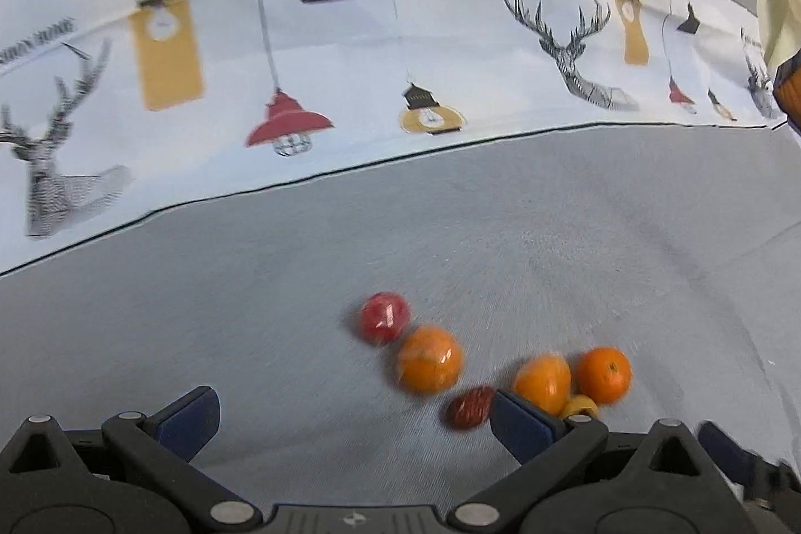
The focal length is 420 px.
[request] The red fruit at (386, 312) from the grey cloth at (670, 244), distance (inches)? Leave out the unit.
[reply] 11.0
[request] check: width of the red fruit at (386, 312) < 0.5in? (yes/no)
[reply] No
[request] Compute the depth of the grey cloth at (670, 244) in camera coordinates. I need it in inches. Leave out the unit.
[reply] 11.8
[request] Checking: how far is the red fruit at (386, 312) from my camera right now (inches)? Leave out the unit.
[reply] 9.5
